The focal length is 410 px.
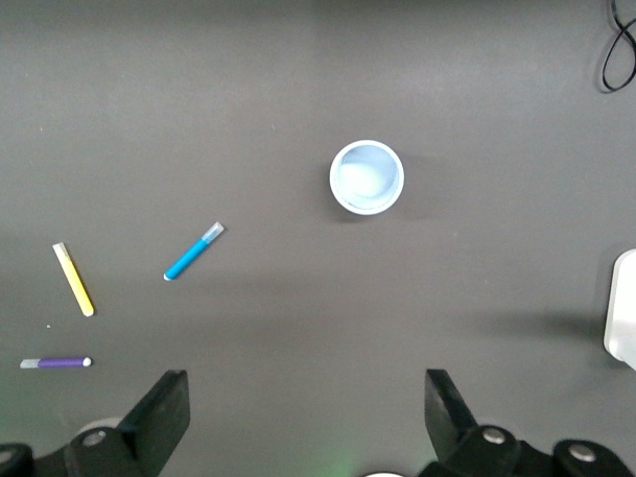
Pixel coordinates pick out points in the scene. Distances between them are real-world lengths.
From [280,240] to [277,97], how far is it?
21.3 cm

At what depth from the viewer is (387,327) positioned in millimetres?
640

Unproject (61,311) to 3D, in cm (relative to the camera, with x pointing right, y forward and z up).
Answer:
(-45.5, 71.8, -13.0)

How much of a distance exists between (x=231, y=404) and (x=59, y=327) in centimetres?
33.9

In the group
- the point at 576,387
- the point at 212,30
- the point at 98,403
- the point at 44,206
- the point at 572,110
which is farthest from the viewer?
the point at 98,403

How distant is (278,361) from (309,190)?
29.4 cm

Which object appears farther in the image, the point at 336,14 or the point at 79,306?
the point at 79,306

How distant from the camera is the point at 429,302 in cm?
62.2

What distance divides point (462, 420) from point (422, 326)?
0.540 metres

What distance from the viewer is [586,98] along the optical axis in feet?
1.743

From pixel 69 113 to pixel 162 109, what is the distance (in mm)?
155

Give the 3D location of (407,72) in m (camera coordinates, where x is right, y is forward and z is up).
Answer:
(0.124, 0.555, 0.229)

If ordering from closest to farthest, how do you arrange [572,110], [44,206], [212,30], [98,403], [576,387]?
[572,110], [212,30], [576,387], [44,206], [98,403]

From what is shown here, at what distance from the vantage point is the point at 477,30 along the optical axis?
1.746 feet

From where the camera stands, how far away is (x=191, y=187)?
24.97 inches

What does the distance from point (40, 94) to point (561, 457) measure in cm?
78.2

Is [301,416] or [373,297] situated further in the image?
[301,416]

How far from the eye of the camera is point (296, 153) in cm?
60.0

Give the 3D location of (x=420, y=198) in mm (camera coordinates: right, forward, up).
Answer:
(150, 590, 58)

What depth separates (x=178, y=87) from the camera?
603 mm

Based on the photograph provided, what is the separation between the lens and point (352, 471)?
70.7 cm

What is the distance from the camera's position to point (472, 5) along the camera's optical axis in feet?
1.728

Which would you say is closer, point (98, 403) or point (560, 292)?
point (560, 292)
